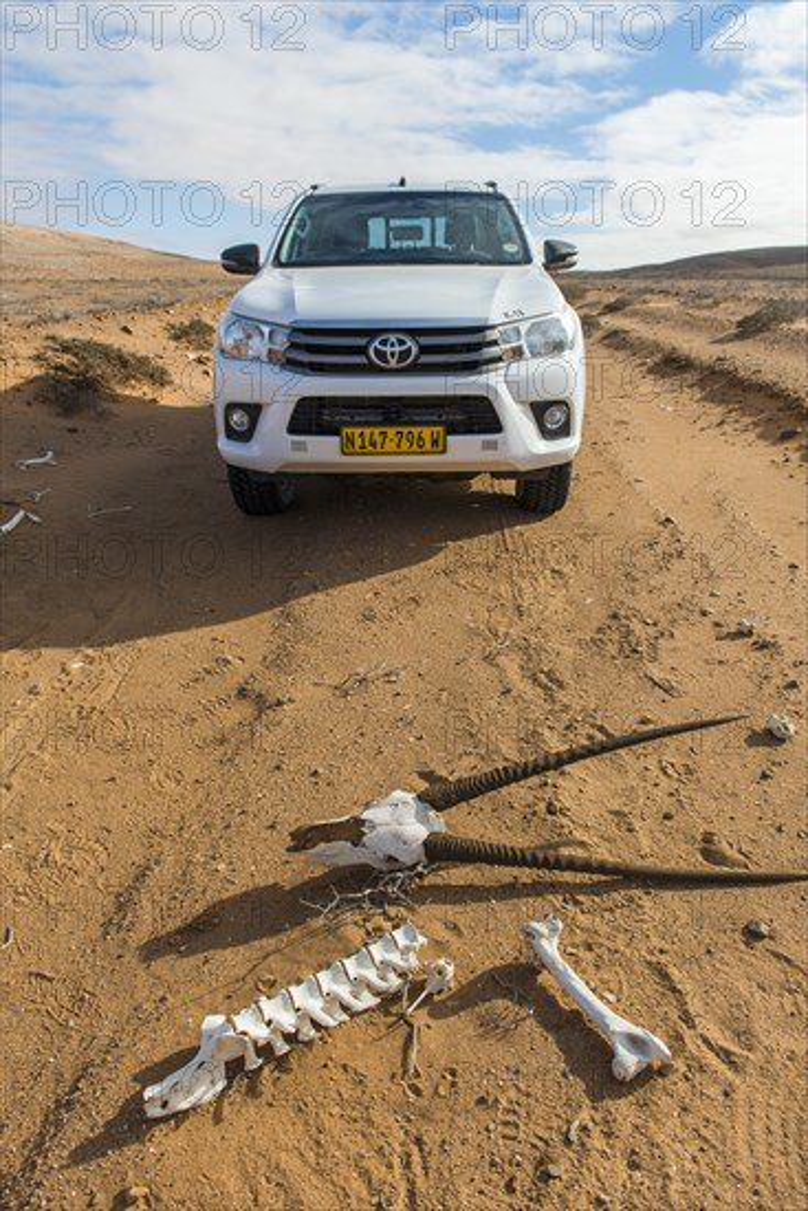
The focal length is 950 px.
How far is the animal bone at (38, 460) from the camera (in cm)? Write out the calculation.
Edges: (15, 465), (55, 458)
Actual size ≈ 29.3 cm
Apparent size = √((55 - 15)² + (465 - 458)²) = 41 px
Distance from the camera = focal length × actual size / apparent size = 950 × 29.3 / 41 = 678.9 cm
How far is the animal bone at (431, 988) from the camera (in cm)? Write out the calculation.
Edges: (441, 957), (411, 1015)
Actual size ≈ 15.9 cm
Apparent size = √((441 - 411)² + (1015 - 957)²) = 65 px
Distance from the camera = focal length × actual size / apparent size = 950 × 15.9 / 65 = 232.4 cm
